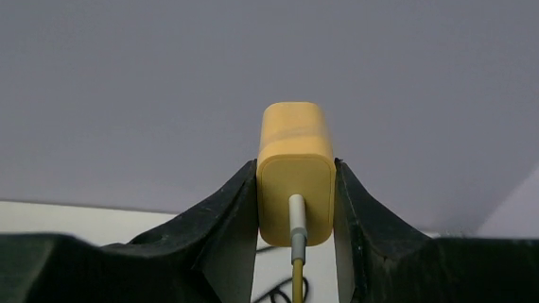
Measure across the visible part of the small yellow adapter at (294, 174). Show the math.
True size ≈ 2.7 cm
Edges: (256, 174), (335, 174)
Size in pixels = 335 - 256 = 79 px
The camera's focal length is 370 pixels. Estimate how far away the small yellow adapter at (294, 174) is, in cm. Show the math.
Distance from the camera = focal length × true size / size in pixels = 370 × 2.7 / 79 = 12.6 cm
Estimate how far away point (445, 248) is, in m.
0.03
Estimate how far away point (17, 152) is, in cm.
55.4
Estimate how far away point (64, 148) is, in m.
0.55
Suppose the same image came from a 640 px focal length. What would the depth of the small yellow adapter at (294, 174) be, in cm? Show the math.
Distance from the camera = focal length × true size / size in pixels = 640 × 2.7 / 79 = 21.9 cm
